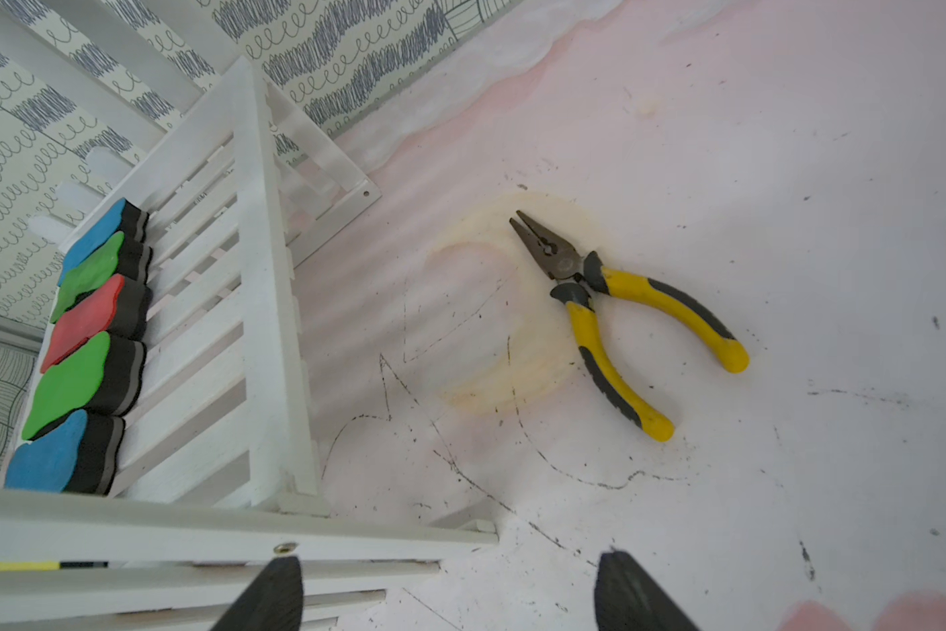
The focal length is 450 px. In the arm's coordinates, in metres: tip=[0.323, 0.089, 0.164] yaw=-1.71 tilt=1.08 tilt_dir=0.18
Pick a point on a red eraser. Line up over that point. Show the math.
Red eraser: at (111, 310)
Where the gripper would land: (613, 593)
Offset right in the picture ≈ -0.207 m
Offset up in the picture ≈ 0.121 m
Picture right, in the arm's axes = (cos(yaw), sin(yaw)) = (cos(-1.71), sin(-1.71)) = (-0.139, -0.990)
Picture up, in the arm's axes = (-sin(yaw), cos(yaw)) = (0.990, -0.139)
Move = offset right * picture right + offset up * picture up = -0.207 * (-0.139, -0.990) + 0.121 * (0.990, -0.139) = (0.149, 0.188) m
Target = tip + move = (0.323, 0.089) + (0.149, 0.188) = (0.472, 0.277) m
Distance to move = sqrt(0.149^2 + 0.188^2) = 0.240 m
Lined up already (within 0.02 m)? 0.240 >= 0.02, so no
